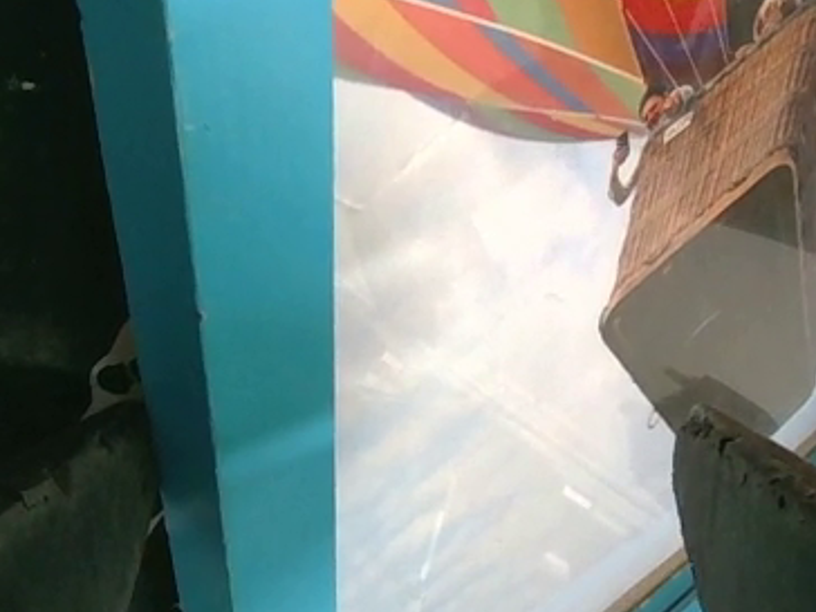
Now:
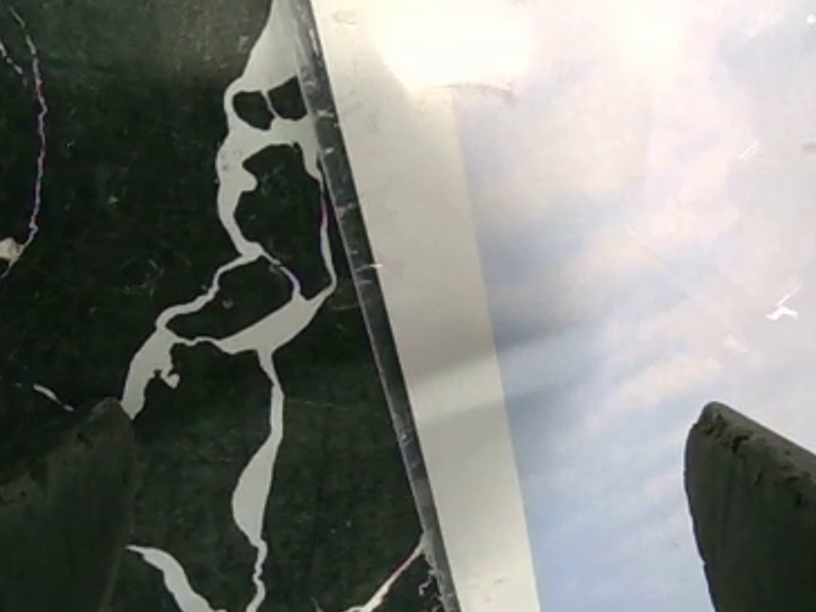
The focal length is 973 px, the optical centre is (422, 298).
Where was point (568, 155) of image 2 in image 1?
[371, 373]
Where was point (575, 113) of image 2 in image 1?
[379, 341]
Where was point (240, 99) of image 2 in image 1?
[104, 373]
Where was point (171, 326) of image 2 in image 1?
hidden
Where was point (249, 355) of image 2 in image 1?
hidden
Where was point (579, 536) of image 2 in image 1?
out of view
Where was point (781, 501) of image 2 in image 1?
on the gripper
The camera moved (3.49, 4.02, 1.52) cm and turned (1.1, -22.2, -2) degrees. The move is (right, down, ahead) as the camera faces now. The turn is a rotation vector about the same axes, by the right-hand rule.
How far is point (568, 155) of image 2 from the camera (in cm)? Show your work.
Same point in image 1: (371, 373)
Lens distortion: small
With the camera's turn undone = (371, 373) rotated by (-1.1, 22.2, 2) degrees = (758, 402)
Parallax in y = 402 − 155 = 247 px
Pixels from centre = 402 − 298 = 104 px
Depth = (focal length × move down − pixels from centre × move ahead) / parallax = (973 × 4.02 − 104 × 1.52) / 247 = (3911.46 − 158.08) / 247 = 3753.38 / 247 = 15.2 cm
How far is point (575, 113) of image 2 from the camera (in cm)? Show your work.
Same point in image 1: (379, 341)
Lens distortion: small
With the camera's turn undone = (379, 341) rotated by (-1.1, 22.2, 2) degrees = (768, 368)
Parallax in y = 368 − 113 = 255 px
Pixels from centre = 368 − 298 = 70 px
Depth = (focal length × move down − pixels from centre × move ahead) / parallax = (973 × 4.02 − 70 × 1.52) / 255 = (3911.46 − 106.4) / 255 = 3805.06 / 255 = 14.9 cm
